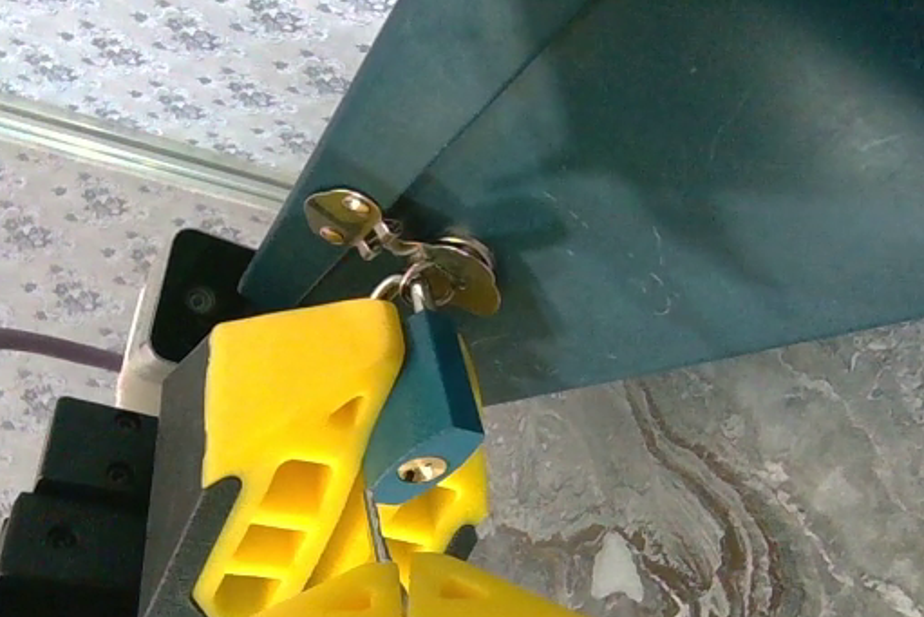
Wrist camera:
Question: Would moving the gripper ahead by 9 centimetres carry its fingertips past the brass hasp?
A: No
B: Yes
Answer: B

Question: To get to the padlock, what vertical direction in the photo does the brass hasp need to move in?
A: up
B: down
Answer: B

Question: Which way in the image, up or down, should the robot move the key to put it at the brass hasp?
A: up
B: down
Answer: A

